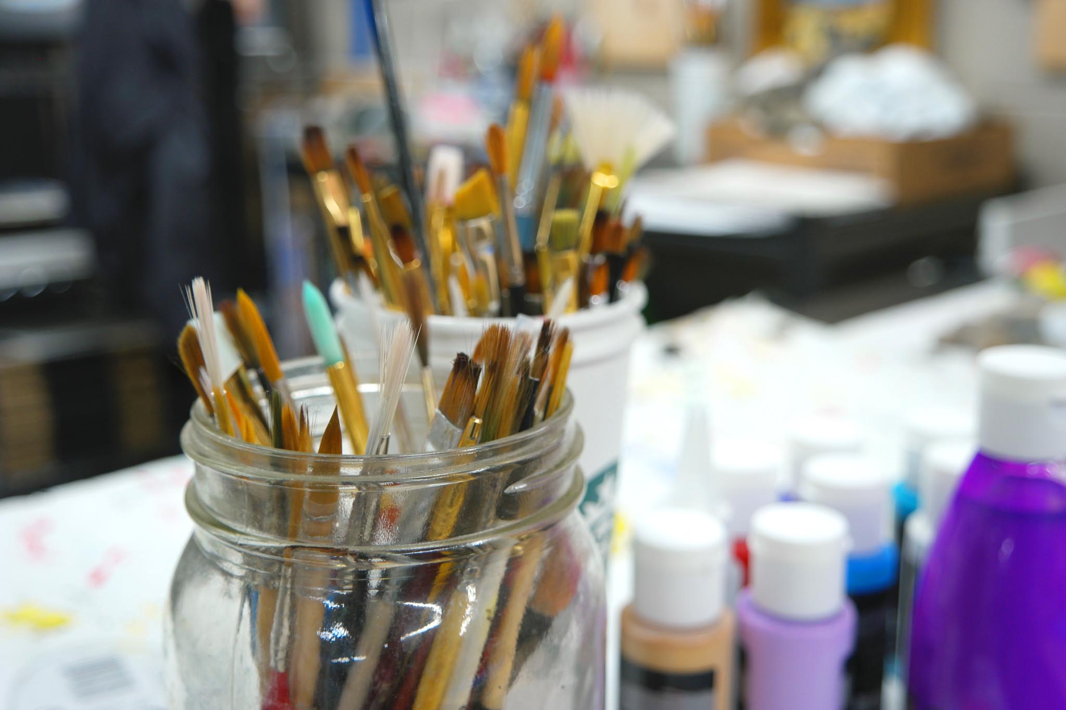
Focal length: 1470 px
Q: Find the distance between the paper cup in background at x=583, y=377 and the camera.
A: ~39.0 cm
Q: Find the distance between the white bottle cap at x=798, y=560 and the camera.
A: ~36.4 cm
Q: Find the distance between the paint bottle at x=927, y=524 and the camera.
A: ~41.3 cm
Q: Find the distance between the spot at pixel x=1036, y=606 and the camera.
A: ~35.7 cm
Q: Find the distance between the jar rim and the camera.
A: ~30.9 cm
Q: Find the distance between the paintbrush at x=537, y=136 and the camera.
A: ~43.8 cm
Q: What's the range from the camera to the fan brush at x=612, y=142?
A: ~41.0 cm
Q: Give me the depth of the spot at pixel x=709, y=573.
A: ~36.2 cm
